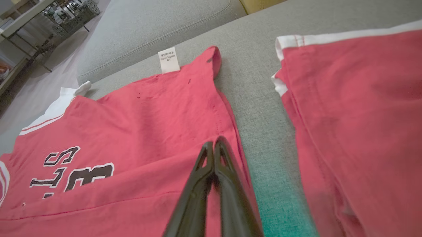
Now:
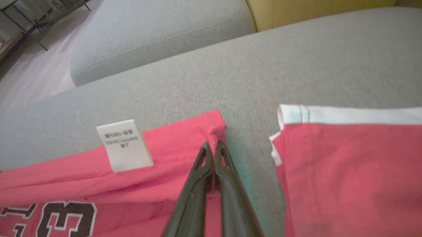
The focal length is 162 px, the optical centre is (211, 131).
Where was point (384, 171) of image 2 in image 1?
[377, 69]
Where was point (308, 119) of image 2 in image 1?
[302, 43]
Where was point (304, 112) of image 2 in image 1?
[299, 38]
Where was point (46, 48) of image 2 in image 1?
[50, 70]
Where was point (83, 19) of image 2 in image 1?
[83, 40]
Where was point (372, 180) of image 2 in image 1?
[368, 77]
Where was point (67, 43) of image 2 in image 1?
[70, 63]
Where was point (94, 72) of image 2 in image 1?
[100, 75]
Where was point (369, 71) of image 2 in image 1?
[356, 22]
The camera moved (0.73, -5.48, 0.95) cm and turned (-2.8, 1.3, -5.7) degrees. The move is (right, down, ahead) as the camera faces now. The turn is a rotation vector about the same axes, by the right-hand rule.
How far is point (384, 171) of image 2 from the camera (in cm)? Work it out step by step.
Same point in image 1: (377, 69)
Lens distortion: too large to triangulate
Estimated depth ~ 8.6 cm
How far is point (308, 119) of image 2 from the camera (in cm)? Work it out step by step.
Same point in image 1: (302, 43)
Lens distortion: small
Without the rotation = (302, 43) rotated by (2.8, -1.3, 5.7) degrees = (308, 43)
Disparity in y = 43 - 119 = -76 px
Pixels from centre = 43 - 131 = -88 px
Depth = (focal length * move down - pixels from centre * move ahead) / disparity = (162 * (-5.48) - (-88) * 0.95) / (-76) = (-887.76 - (-83.6)) / (-76) = -804.16 / (-76) = 10.6 cm
